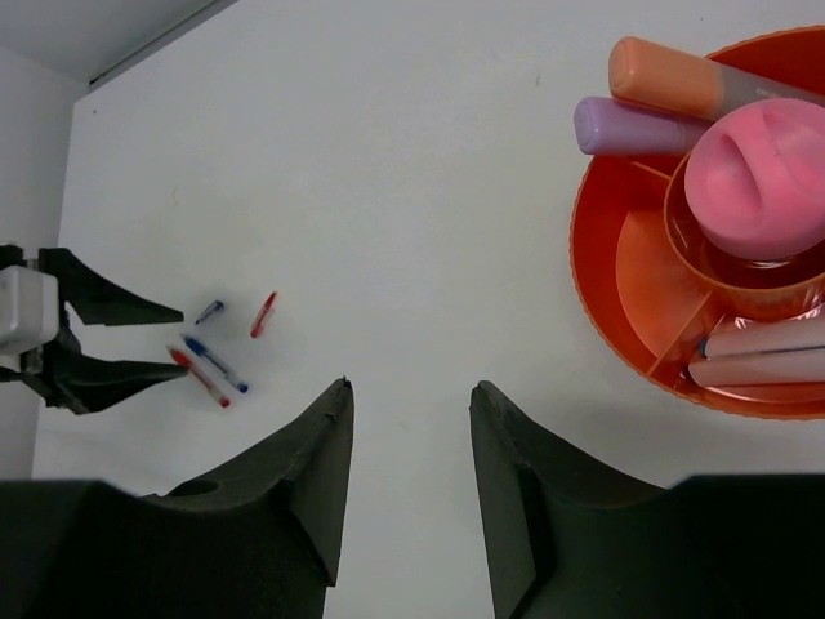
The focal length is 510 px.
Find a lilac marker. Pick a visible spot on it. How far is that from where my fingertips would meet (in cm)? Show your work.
Where the fingertips would meet: at (412, 389), depth ≈ 14.9 cm
Lilac marker: at (611, 128), depth ≈ 20.1 cm
Forward = object depth - fingertip depth = 20.1 - 14.9 = 5.2 cm
Right of the fingertips ≈ 7.8 cm
Down from the fingertips ≈ -9.6 cm
Total distance = √(forward² + right² + down²) = √(5.2² + 7.8² + (-9.6)²) = 13.4 cm
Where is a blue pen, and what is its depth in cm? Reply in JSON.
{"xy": [194, 344], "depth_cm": 55.3}
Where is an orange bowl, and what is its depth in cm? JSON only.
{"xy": [646, 299], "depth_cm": 27.5}
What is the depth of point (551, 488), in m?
0.071
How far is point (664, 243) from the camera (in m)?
0.278
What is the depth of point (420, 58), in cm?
41.9
